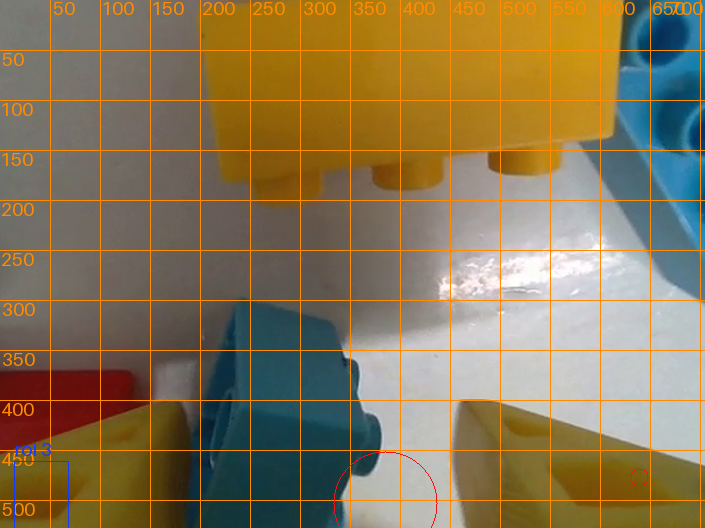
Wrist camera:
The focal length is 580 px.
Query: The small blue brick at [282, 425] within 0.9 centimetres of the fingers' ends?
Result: No.
